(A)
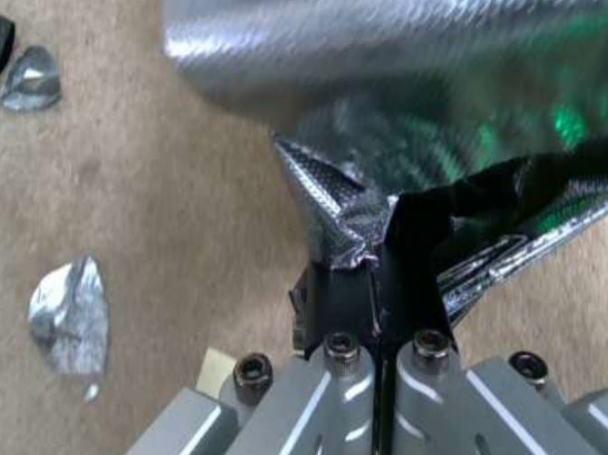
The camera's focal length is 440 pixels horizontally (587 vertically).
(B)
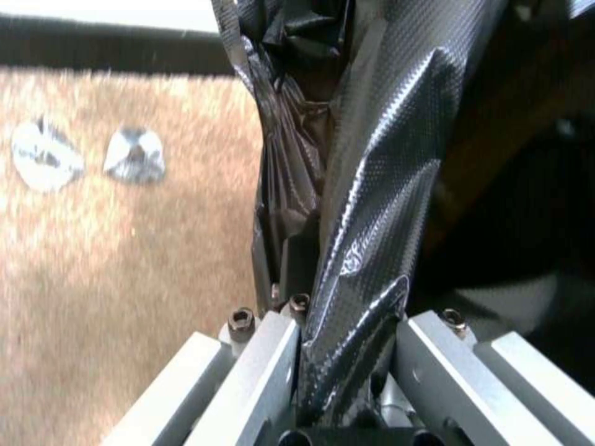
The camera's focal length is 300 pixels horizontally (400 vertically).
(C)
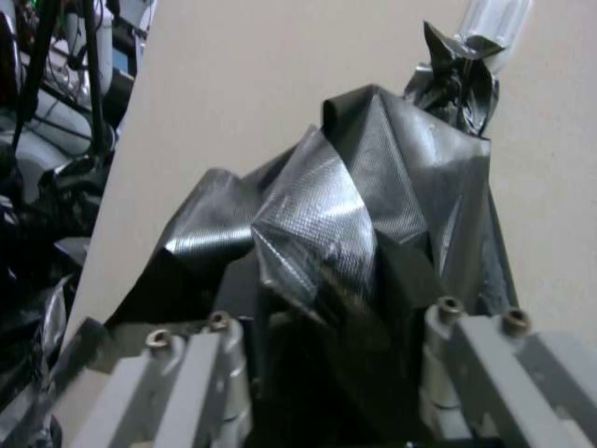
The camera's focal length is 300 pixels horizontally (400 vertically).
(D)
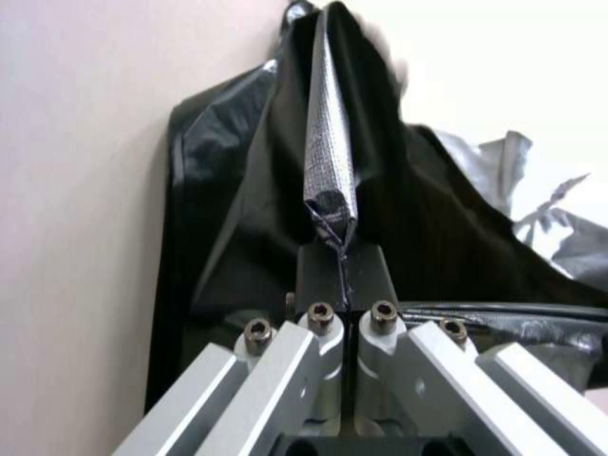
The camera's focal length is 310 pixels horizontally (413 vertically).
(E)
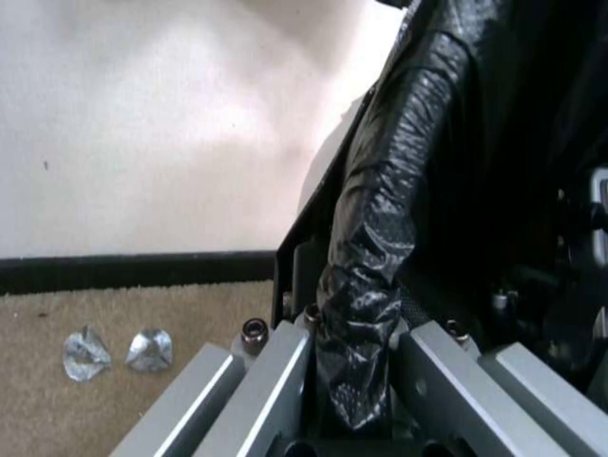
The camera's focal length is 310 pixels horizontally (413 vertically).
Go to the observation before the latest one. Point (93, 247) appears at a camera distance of 0.288 m.
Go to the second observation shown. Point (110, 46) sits 0.325 m from the camera.
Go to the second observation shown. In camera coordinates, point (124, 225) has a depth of 0.312 m.
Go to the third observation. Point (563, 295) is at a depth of 0.202 m.
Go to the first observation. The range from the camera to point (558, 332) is 0.311 m.
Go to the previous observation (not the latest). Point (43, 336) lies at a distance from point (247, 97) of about 0.248 m.
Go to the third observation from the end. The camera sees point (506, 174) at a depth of 0.226 m.
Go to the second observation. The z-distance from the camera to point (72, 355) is 0.264 m.
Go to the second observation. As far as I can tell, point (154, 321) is 0.296 m from the camera.
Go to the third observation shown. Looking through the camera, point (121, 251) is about 0.544 m away.
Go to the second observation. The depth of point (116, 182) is 0.320 m.
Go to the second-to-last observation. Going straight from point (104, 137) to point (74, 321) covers 0.132 m.
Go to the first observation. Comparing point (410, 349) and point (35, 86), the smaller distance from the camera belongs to point (410, 349).
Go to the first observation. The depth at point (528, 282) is 0.318 m.
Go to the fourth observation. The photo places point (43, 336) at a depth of 0.275 m.
